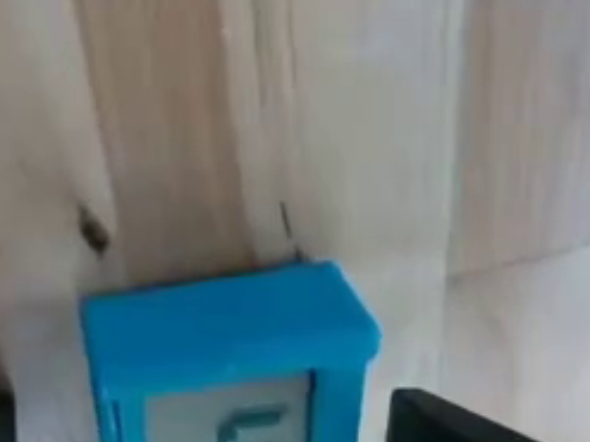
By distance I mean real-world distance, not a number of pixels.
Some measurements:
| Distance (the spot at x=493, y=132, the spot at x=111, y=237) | 1.9 in. |
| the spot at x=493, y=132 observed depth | 4.0 in. |
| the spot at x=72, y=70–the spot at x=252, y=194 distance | 1.0 in. |
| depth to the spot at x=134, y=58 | 3.2 in. |
